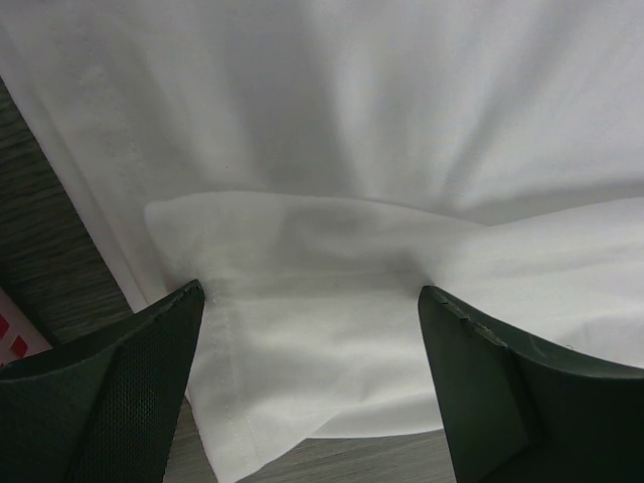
how far forward must the claw go to be level with the white cloth at (453, 145)
[A] 93 mm [B] 51 mm [C] 28 mm
[C] 28 mm
Where does the white cloth at (453, 145) sit laterally compared with the fingertips?
[A] 47 mm to the left [B] 47 mm to the right
[B] 47 mm to the right
